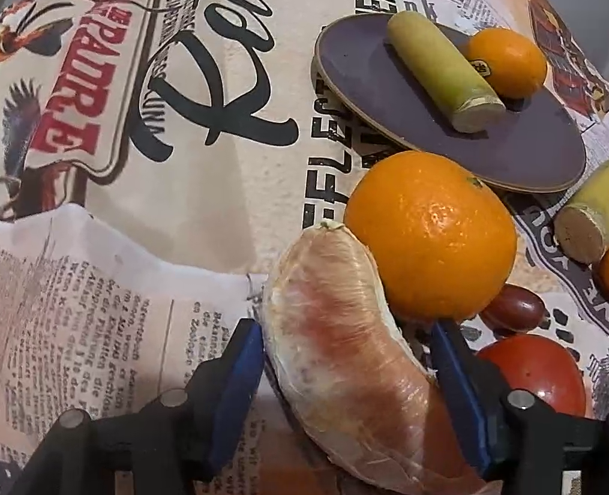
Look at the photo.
Question: Is the spot at pixel <250, 68> more remote from the camera than the spot at pixel <273, 296>?
Answer: Yep

Question: So which is further, the spot at pixel <207, 51> or the spot at pixel <195, 347>?
Answer: spot at pixel <207, 51>

Question: Camera-to-spot at pixel <498, 299> range? (Unit: cm)
Answer: 13.8

Question: The spot at pixel <369, 275> is how far from the camera? (Unit: cm)
Answer: 9.9

Question: Camera distance of the spot at pixel <371, 281>? (Unit: cm)
Answer: 9.8

Question: I want to know how far the spot at pixel <498, 299> is from the spot at pixel <369, 275>. (Unit: cm)
Answer: 7.5

Question: Using depth, how far is the spot at pixel <250, 68> from the spot at pixel <207, 51>? (Unit: cm)
Answer: 3.2

